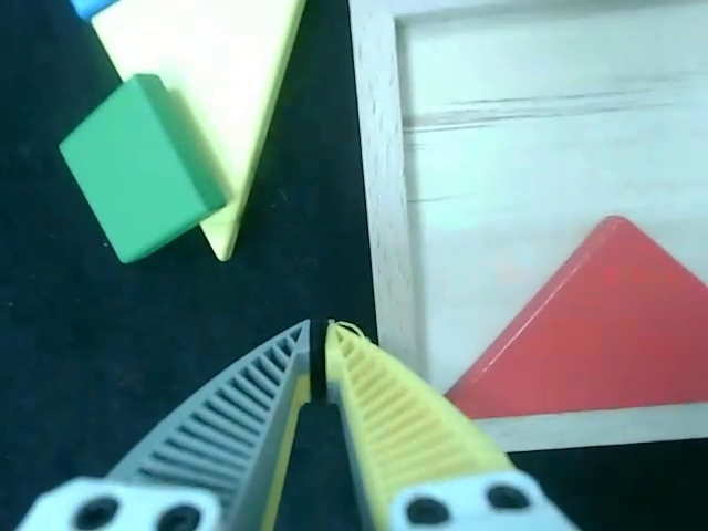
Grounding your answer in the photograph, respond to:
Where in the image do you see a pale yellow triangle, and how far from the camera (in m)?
(227,66), 0.122 m

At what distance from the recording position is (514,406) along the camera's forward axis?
130 mm

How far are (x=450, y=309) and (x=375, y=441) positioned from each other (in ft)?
0.174

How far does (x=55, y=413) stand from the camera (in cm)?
14.5

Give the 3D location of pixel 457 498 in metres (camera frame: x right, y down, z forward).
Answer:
(0.016, 0.034, 0.072)

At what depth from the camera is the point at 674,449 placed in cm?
13.5

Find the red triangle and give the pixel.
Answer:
(586, 333)

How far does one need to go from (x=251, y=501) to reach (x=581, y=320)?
0.090m

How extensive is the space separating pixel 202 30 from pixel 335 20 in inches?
1.30

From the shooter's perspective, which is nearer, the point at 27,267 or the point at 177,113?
the point at 177,113

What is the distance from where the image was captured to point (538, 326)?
12.7 cm

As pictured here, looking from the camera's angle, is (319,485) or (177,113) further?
(319,485)

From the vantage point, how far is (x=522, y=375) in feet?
0.421

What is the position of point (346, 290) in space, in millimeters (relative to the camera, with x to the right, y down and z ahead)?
(1, 8, 136)

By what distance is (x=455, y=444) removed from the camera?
0.088 meters

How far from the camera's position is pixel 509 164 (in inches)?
5.02

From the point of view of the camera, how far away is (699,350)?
12.5 cm

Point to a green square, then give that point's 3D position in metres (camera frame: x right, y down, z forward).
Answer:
(138, 166), at (-0.048, -0.022, 0.119)

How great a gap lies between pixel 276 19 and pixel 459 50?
45mm
